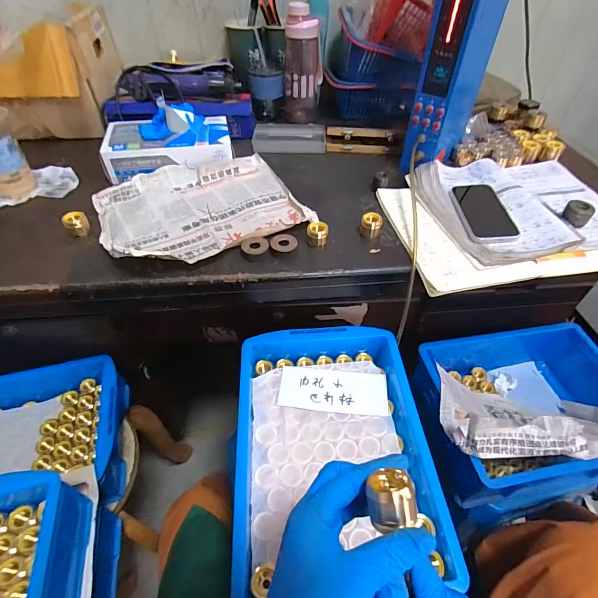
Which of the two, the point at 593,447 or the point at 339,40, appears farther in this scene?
the point at 339,40

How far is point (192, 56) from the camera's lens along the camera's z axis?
89.1 cm

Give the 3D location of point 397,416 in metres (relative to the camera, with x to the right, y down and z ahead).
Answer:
(0.144, 0.171, 0.502)

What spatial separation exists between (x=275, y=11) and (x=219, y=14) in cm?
13.3

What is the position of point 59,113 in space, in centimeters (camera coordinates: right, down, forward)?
(-49.0, -37.8, 76.6)

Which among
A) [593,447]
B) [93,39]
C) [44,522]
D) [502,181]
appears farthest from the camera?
[93,39]

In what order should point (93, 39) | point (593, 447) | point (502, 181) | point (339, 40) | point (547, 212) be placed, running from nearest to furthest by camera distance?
1. point (593, 447)
2. point (547, 212)
3. point (502, 181)
4. point (93, 39)
5. point (339, 40)

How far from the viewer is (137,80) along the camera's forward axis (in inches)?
28.42

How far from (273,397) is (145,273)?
0.845ft

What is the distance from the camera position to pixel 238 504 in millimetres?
401

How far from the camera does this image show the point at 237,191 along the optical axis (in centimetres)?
64.9

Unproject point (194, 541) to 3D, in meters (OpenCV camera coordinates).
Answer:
(-0.143, 0.334, 0.483)

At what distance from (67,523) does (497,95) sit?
1.197 m

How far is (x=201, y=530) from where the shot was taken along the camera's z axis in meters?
0.494

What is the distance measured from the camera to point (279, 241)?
0.531 meters

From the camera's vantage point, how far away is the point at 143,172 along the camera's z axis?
0.653m

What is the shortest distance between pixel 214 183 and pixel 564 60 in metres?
0.961

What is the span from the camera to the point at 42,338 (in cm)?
82.9

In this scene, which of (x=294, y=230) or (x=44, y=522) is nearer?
(x=44, y=522)

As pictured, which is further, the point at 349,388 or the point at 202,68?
the point at 202,68

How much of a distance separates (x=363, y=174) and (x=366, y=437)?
478mm

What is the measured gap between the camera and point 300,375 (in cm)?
55.9

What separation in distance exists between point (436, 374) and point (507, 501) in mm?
237
